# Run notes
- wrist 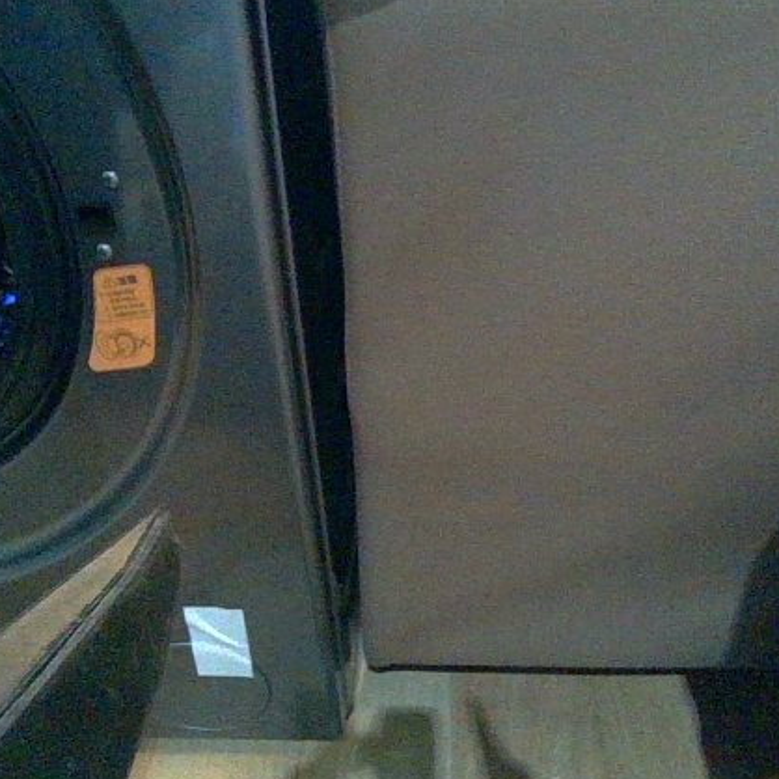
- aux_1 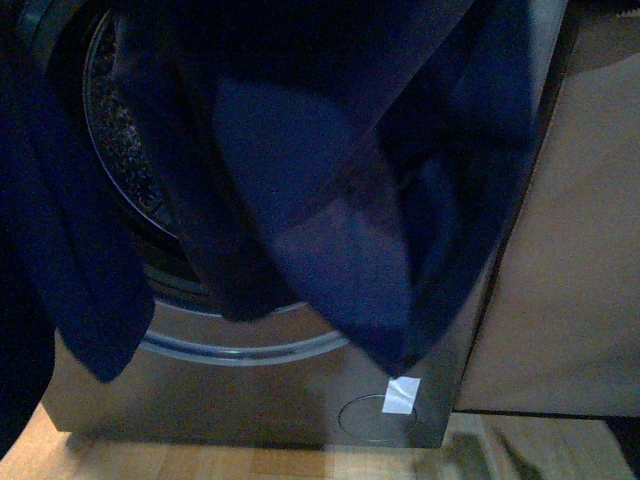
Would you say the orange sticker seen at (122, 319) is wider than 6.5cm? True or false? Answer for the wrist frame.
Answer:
false
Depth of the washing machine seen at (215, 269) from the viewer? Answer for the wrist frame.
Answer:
roughly 39cm
